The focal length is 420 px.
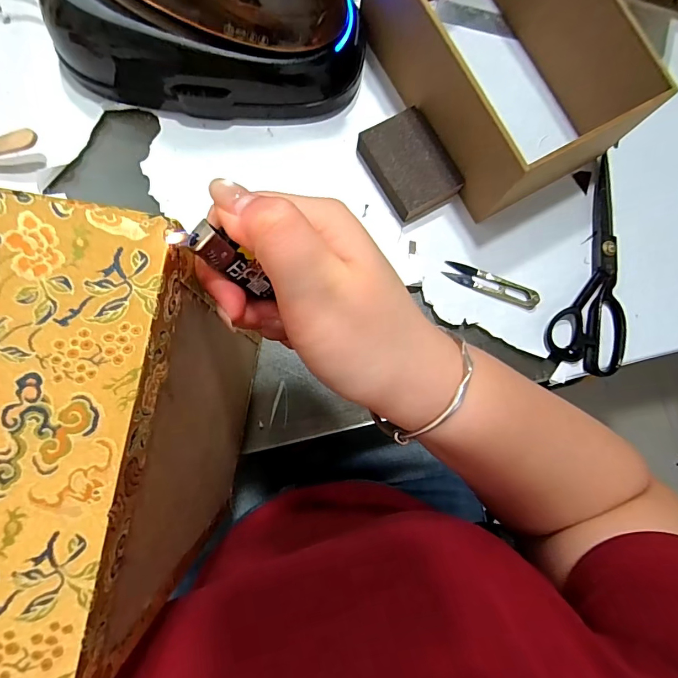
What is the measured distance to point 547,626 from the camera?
7.59 inches

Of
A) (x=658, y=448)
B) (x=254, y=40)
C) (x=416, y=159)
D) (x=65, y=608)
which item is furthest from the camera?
(x=658, y=448)

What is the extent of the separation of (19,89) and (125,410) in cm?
47.4

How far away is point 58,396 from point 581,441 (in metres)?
0.270

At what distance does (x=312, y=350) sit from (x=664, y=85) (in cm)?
41.6

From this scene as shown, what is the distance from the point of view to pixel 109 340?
5.60 inches

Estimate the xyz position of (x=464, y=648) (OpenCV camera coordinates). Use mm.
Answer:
(56, 137, 183)

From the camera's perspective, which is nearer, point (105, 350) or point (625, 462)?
point (105, 350)

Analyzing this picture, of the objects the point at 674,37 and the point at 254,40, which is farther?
the point at 674,37

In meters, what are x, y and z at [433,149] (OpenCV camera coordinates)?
(0.097, -0.195, 0.427)

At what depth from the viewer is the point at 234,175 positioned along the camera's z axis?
0.432 meters

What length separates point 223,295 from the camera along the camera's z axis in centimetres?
17.2

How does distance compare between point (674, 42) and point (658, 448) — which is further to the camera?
point (658, 448)

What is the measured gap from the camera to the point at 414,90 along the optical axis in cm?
43.6

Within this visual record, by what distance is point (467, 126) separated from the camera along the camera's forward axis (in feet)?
1.357

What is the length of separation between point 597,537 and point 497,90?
46.5 cm

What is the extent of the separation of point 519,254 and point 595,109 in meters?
0.163

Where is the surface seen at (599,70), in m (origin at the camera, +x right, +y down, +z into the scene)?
(0.253, -0.260, 0.402)

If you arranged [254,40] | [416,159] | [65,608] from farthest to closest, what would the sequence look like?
1. [416,159]
2. [254,40]
3. [65,608]

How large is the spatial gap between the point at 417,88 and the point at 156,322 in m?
0.409

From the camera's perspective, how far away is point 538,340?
0.432 metres

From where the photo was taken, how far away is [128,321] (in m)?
0.143

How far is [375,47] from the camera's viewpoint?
447 mm
